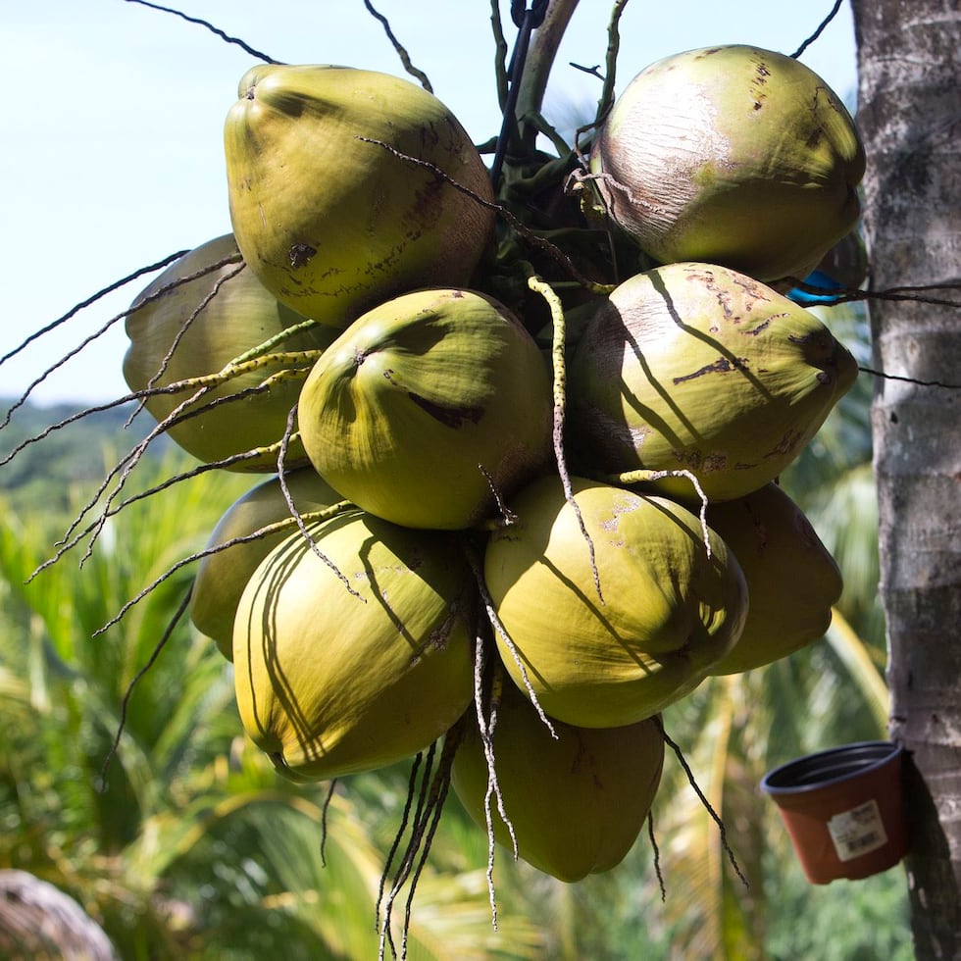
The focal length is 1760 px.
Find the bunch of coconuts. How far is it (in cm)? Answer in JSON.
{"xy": [507, 434], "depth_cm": 128.5}
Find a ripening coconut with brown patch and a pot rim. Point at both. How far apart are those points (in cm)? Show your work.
Ripening coconut with brown patch: at (732, 162), depth ≈ 134.7 cm
Pot rim: at (836, 779), depth ≈ 180.1 cm
Gap across the image ≈ 57.7 cm
Depth gap = 180.1 - 134.7 = 45.4 cm
Distance = √(gap across the image² + depth gap²) = √(57.7² + 45.4²) = 73.4 cm
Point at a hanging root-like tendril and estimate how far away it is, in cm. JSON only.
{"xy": [560, 412], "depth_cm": 124.9}
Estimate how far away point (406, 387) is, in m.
1.258
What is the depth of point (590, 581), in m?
1.254
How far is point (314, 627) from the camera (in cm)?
130.4
